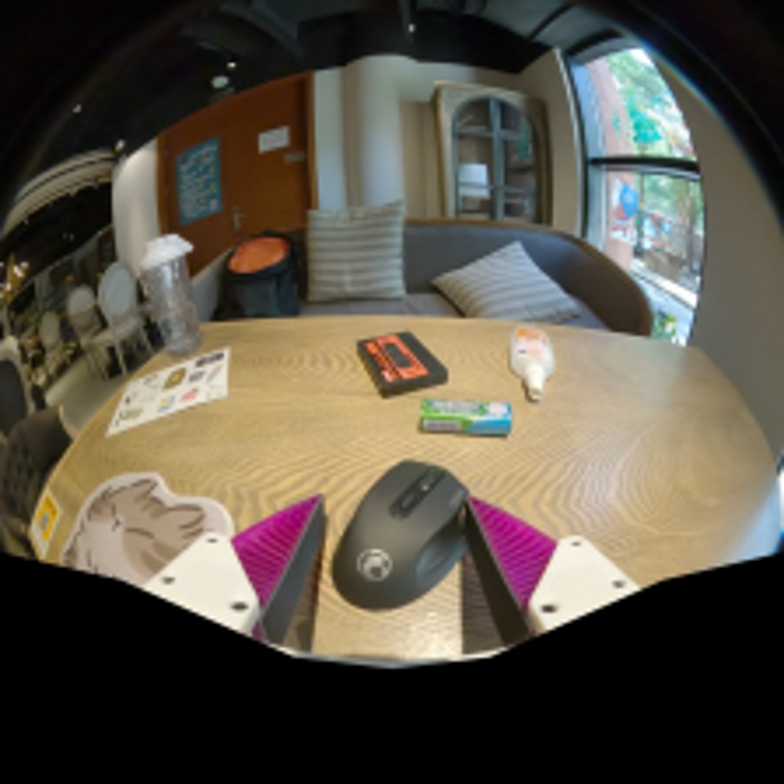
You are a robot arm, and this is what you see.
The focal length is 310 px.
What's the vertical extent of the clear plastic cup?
21.1 centimetres.
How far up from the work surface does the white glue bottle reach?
2.5 centimetres.
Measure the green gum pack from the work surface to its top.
2.1 centimetres.
